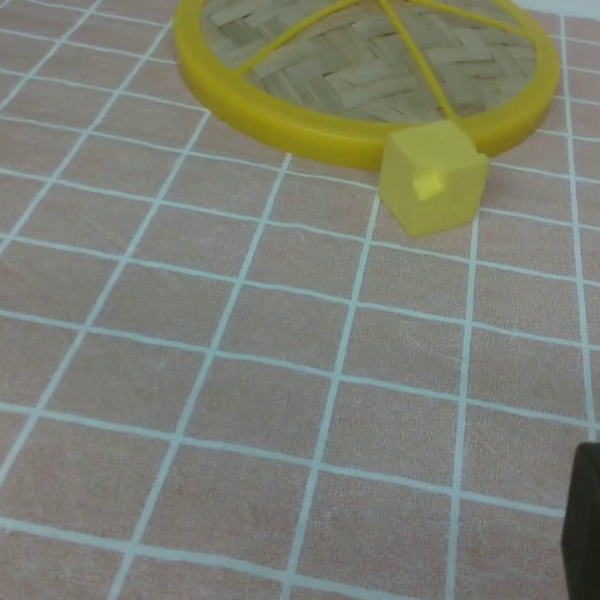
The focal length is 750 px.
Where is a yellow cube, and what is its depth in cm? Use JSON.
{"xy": [435, 169], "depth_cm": 34.5}
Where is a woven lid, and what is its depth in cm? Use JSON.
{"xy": [342, 72], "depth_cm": 42.8}
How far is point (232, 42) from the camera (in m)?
0.435
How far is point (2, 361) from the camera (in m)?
0.280
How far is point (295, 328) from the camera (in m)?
0.317
